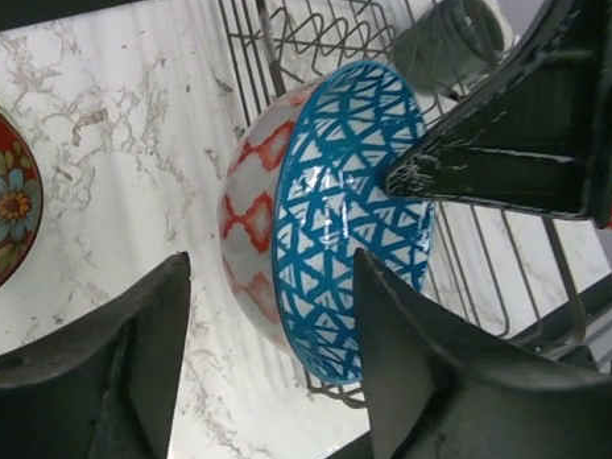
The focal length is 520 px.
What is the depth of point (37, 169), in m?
0.317
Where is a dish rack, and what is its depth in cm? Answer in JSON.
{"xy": [297, 20], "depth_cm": 52.6}
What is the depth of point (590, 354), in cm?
60.9
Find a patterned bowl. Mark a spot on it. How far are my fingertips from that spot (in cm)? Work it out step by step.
Where the fingertips would meet: pixel (270, 264), depth ~ 14.9 cm
Patterned bowl: pixel (302, 203), depth ~ 22.3 cm
Forward = object depth - fingertip depth = 22.3 - 14.9 = 7.4 cm
Right of the fingertips ~ 1.3 cm
Down from the fingertips ~ -1.7 cm
Straight-line distance = sqrt(forward**2 + right**2 + down**2) = sqrt(7.4**2 + 1.3**2 + (-1.7)**2) = 7.7 cm
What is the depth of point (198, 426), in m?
0.355
